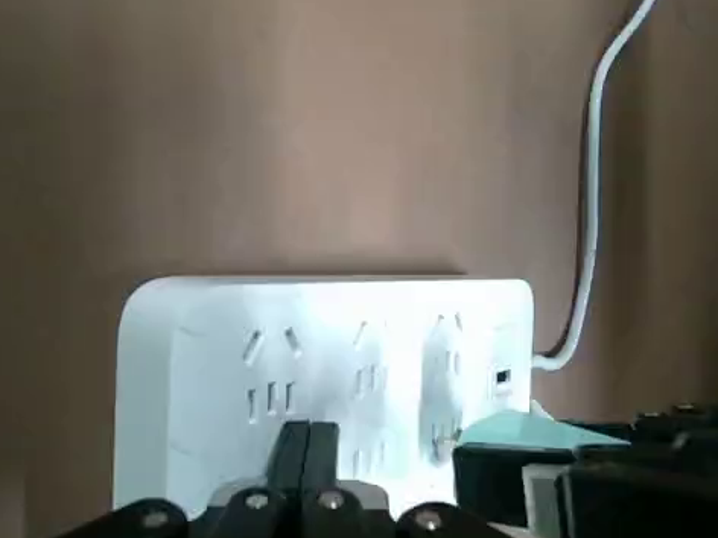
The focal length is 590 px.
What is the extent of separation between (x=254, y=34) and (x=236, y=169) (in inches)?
1.69

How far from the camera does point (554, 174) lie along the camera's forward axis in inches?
13.86

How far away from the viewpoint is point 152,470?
0.137m

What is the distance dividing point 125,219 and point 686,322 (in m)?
0.615

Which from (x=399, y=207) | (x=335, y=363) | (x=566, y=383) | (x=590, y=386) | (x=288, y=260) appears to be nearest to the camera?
(x=335, y=363)

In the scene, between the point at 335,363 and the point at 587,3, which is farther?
the point at 587,3

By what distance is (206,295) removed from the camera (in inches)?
5.48

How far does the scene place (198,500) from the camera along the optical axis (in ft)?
0.457

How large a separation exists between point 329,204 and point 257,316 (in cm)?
7.1

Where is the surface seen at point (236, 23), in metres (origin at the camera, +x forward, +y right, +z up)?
(0.175, -0.037, 0.074)

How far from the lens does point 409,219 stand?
24.5 cm

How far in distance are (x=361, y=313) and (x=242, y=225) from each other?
1.78 inches

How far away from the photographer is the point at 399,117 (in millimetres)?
237

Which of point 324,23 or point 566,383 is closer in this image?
point 324,23

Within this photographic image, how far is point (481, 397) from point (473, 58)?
0.156 meters

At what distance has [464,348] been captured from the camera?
0.225m

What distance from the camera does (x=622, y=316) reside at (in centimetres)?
45.7

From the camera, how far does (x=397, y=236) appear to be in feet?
0.785

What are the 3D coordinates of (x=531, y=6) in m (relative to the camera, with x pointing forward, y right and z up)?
(0.321, 0.094, 0.143)

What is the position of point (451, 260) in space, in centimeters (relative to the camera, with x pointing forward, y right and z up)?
(27.0, 4.2, 0.4)

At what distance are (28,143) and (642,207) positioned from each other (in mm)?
465

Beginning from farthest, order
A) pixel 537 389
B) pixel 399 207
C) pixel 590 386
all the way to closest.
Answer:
pixel 590 386 > pixel 537 389 > pixel 399 207

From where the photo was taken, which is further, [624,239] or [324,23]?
[624,239]
